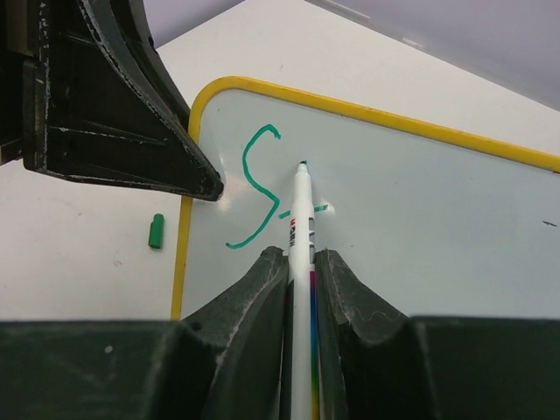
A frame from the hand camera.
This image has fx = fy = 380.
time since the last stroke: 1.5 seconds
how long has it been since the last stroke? it's been 1.5 seconds since the last stroke.
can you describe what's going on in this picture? a black gripper is holding a marker against a pale board with rounded corners. there's a curvy line and a short stroke already drawn on it, and part of another black gripper-like piece shows at the top left.
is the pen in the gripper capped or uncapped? uncapped
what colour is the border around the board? the border around the board is yellow.
What's the depth of the point at <98, 38> in this frame (millimetres)? 157
Please report the distance between the lens and the white marker at pixel <299, 222>. I need it in millimetres. 148
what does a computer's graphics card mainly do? it mainly handles drawing images and video for the screen.
